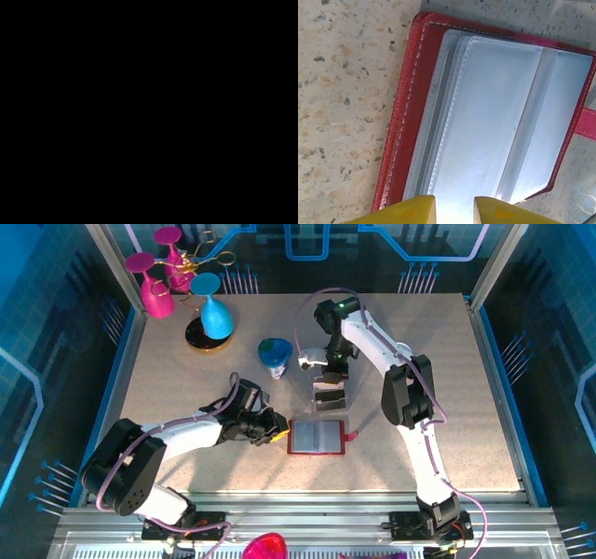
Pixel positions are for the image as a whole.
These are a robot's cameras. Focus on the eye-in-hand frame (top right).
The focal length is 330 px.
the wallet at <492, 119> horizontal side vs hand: Right.
